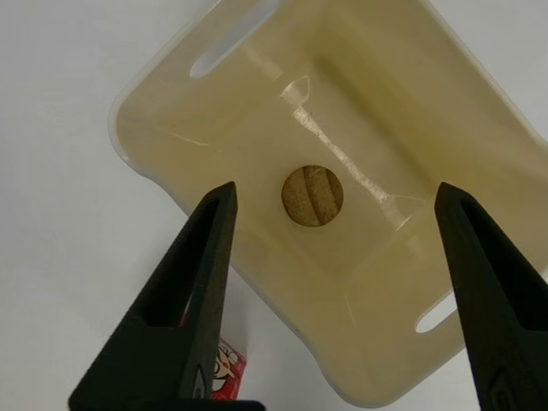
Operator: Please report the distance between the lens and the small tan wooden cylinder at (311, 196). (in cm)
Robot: roughly 23.8 cm
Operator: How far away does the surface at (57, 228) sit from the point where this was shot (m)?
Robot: roughly 0.250 m
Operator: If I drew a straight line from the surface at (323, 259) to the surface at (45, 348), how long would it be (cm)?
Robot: roughly 17.3 cm
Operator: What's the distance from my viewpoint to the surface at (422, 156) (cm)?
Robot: roughly 23.3 cm
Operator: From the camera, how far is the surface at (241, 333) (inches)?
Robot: roughly 9.8 in
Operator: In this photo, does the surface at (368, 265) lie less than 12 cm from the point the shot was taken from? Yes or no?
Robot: no
